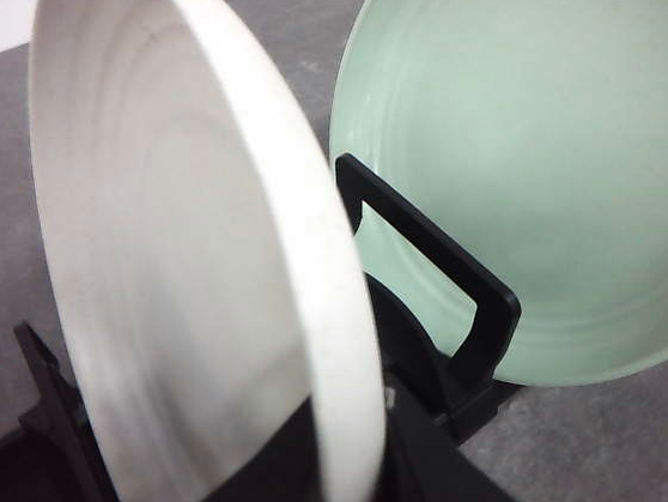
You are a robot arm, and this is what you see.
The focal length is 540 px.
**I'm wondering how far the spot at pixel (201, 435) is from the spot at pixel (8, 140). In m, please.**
0.313 m

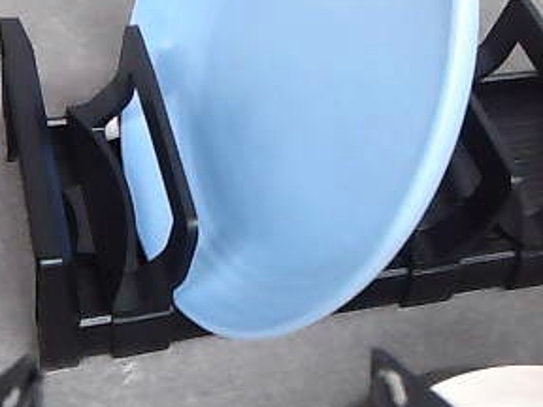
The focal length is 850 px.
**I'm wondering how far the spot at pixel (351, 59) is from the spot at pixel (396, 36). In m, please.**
0.025 m

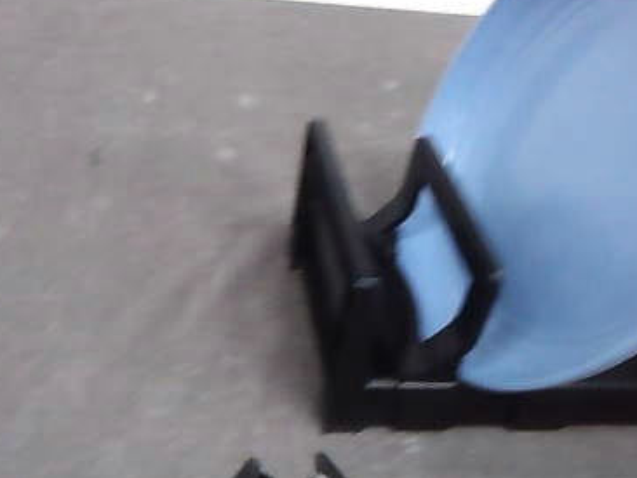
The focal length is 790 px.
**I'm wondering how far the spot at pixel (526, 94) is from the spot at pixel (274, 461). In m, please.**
0.210 m

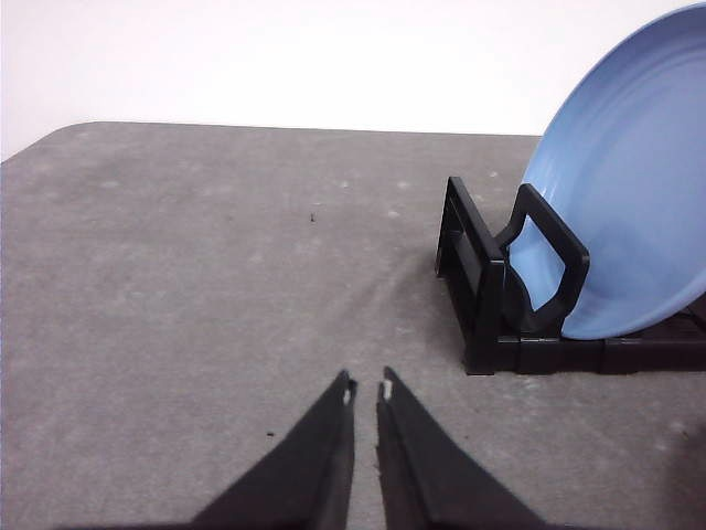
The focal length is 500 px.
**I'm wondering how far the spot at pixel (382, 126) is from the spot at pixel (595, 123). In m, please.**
0.407 m

